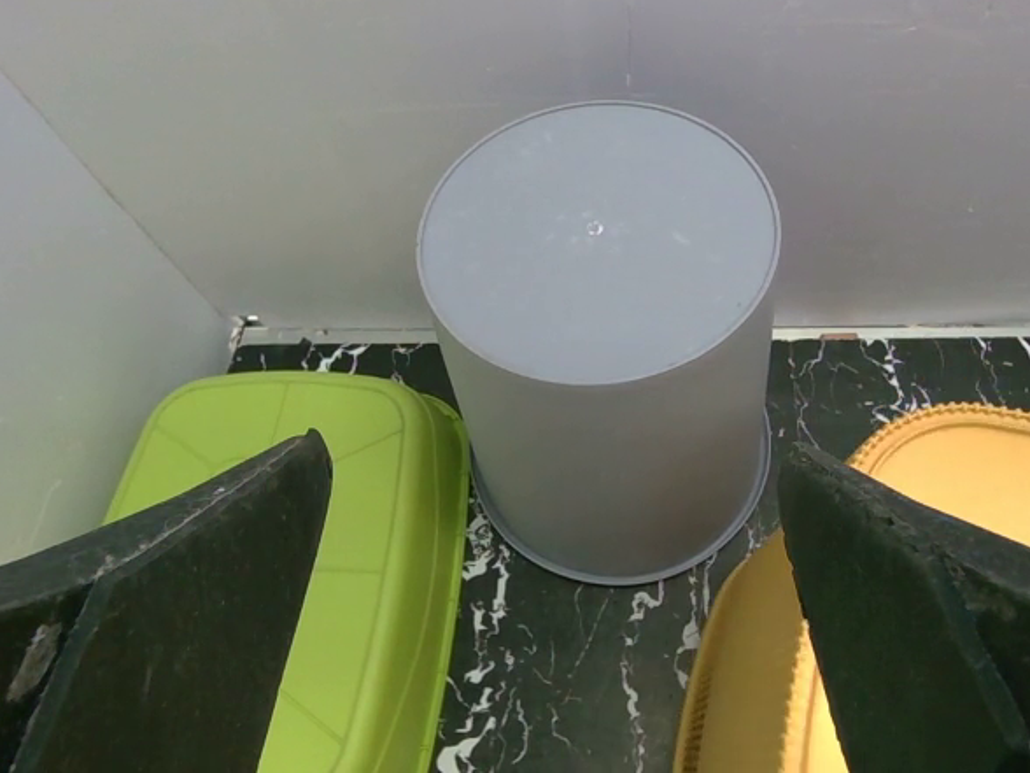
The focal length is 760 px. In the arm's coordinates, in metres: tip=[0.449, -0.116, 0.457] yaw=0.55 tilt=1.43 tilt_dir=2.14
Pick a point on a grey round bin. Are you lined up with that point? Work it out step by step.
Grey round bin: at (603, 225)
Going straight down, the gripper lands at: (616, 722)
Error right in the picture ≈ 0.007 m
Error up in the picture ≈ 0.210 m
Picture right, in the arm's axes = (cos(yaw), sin(yaw)) = (cos(0.55), sin(0.55)) = (0.853, 0.523)
Picture up, in the arm's axes = (-sin(yaw), cos(yaw)) = (-0.523, 0.853)
Move = error right * picture right + error up * picture up = 0.007 * (0.853, 0.523) + 0.210 * (-0.523, 0.853) = (-0.104, 0.183) m
New position = tip + move = (0.449, -0.116) + (-0.104, 0.183) = (0.345, 0.067) m
Distance to move = sqrt((-0.104)^2 + 0.183^2) = 0.210 m
Lined up (within 0.02 m)? 0.210 >= 0.02, so no
